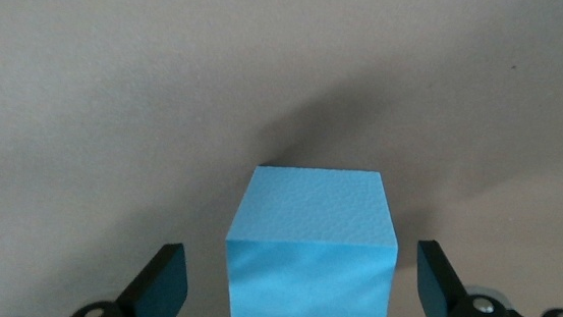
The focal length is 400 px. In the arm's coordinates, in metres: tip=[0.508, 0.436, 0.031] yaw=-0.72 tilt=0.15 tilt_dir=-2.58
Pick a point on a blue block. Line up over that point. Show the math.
Blue block: at (311, 258)
Going straight down, the gripper lands at: (302, 249)
Gap right in the image ~ 0.006 m
Gap up in the image ~ 0.016 m (measured in the arm's xy plane; from this camera angle, the point appears below the landing spot)
Image right, in the arm's axes = (cos(yaw), sin(yaw)) = (cos(-0.72), sin(-0.72)) = (0.752, -0.659)
Image up, in the arm's axes = (-sin(yaw), cos(yaw)) = (0.659, 0.752)
Move = gap right * image right + gap up * image up = 0.006 * (0.752, -0.659) + 0.016 * (0.659, 0.752) = (0.015, 0.008) m
Goal = tip + move = (0.508, 0.436) + (0.015, 0.008) = (0.523, 0.444) m
Distance to move = sqrt(0.015**2 + 0.008**2) = 0.017 m
Lined up before moving (within 0.02 m)? 0.017 < 0.02, so yes
